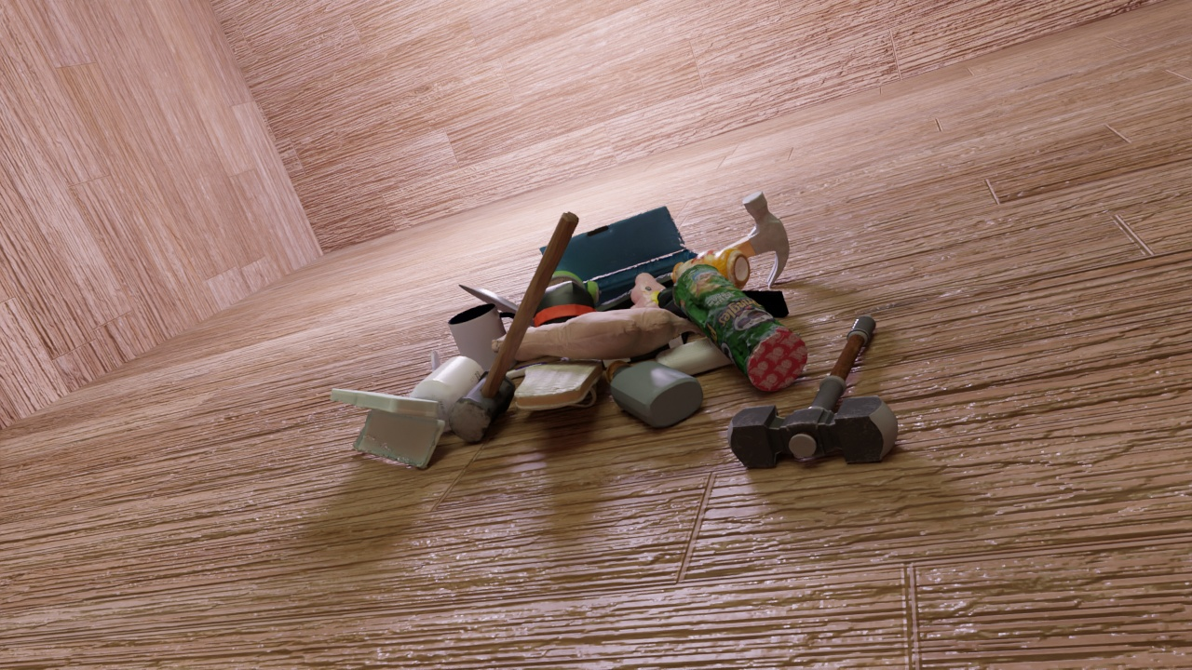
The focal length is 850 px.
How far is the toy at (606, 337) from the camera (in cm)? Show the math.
Edges: (518, 347), (697, 328)
Real size across the view ≈ 24.0 cm
Size in the image = √((697 - 518)² + (347 - 328)²) = 180 px
Distance from the camera = focal length · real size / size in the image = 850 · 24.0 / 180 = 113.3 cm
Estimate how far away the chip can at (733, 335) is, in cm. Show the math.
Edges: (682, 267), (795, 380)
Real size across the view ≈ 18.8 cm
Size in the image = √((795 - 682)² + (380 - 267)²) = 160 px
Distance from the camera = focal length · real size / size in the image = 850 · 18.8 / 160 = 99.9 cm
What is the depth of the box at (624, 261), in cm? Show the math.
Edges: (556, 271), (668, 209)
Real size across the view ≈ 20.5 cm
Size in the image = √((668 - 556)² + (271 - 209)²) = 128 px
Distance from the camera = focal length · real size / size in the image = 850 · 20.5 / 128 = 136.1 cm
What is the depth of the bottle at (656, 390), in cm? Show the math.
Edges: (610, 393), (703, 393)
Real size across the view ≈ 10.9 cm
Size in the image = 703 - 610 = 93 px
Distance from the camera = focal length · real size / size in the image = 850 · 10.9 / 93 = 99.6 cm
